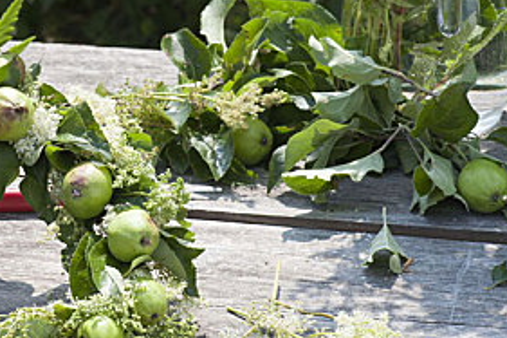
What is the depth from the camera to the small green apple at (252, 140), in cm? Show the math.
Edge pixels: (252, 119), (252, 167)
Actual size parallel to the image plane ≈ 4.1 cm
Apparent size = 167 − 119 = 48 px
Focal length ≈ 2670 px
Distance = focal length × actual size / apparent size = 2670 × 4.1 / 48 = 228.1 cm
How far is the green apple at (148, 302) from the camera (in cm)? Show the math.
Edge pixels: (150, 279), (150, 324)
Actual size parallel to the image plane ≈ 3.4 cm
Apparent size = 324 − 279 = 45 px
Distance = focal length × actual size / apparent size = 2670 × 3.4 / 45 = 201.7 cm
